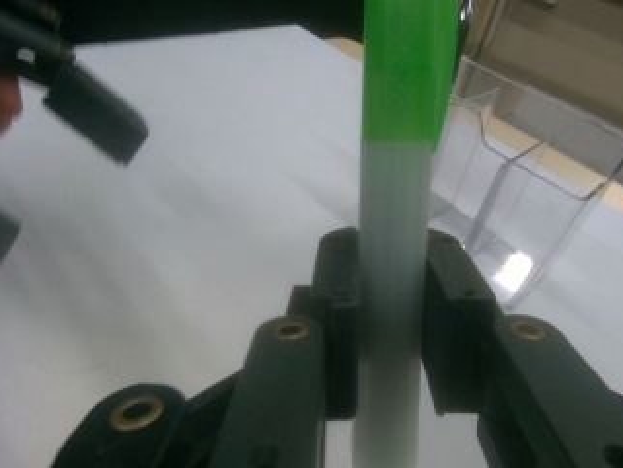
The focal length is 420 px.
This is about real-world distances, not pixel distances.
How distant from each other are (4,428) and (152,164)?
18.4 cm

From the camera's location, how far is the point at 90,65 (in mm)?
409

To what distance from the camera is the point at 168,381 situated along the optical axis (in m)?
0.20

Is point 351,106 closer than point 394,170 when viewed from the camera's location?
No

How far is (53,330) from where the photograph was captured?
0.21 meters

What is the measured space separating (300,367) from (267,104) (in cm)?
36.9

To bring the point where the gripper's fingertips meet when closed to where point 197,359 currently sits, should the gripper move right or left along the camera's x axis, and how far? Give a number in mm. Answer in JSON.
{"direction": "left", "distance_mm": 71}

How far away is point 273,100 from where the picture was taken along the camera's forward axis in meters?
0.41

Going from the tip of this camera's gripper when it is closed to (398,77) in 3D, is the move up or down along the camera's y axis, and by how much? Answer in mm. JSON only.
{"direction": "up", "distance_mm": 33}

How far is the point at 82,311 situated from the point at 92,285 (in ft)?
0.05

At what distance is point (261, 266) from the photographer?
9.92 inches

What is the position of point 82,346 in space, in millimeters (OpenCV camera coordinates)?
(-104, 51, 203)

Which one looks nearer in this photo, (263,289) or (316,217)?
(263,289)

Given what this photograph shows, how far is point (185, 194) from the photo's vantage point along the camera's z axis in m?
0.29

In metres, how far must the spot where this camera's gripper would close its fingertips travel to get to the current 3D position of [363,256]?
0.03

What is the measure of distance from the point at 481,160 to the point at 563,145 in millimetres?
60

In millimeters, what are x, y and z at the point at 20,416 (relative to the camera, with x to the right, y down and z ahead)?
(-116, 73, 178)

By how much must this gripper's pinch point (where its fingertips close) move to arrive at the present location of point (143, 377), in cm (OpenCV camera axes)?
(-9.3, 5.7, 8.4)

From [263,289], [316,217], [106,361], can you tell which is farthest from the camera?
[316,217]

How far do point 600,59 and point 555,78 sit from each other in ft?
0.51

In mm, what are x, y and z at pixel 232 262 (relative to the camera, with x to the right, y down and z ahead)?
(-45, 16, 251)

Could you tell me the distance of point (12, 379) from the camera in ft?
0.62

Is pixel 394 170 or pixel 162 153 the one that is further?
pixel 162 153

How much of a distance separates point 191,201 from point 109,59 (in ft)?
0.76

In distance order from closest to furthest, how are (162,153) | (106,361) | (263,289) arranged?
(106,361)
(263,289)
(162,153)

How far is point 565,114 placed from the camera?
229mm

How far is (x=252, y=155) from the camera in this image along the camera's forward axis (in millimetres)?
336
